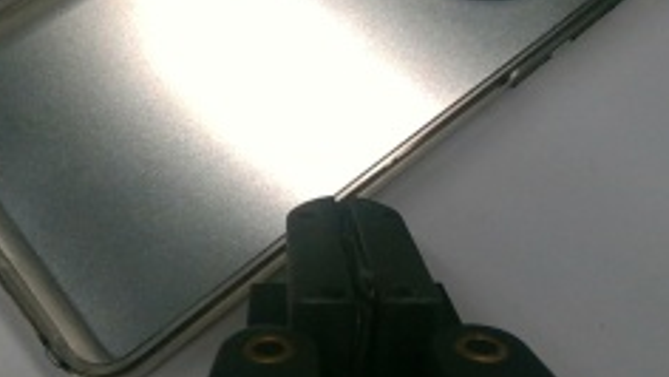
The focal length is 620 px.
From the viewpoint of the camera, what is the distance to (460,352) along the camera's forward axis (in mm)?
71

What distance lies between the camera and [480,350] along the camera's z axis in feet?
0.241

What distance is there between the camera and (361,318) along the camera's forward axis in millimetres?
78

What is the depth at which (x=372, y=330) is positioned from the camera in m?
0.079

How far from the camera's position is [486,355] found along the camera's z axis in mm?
72
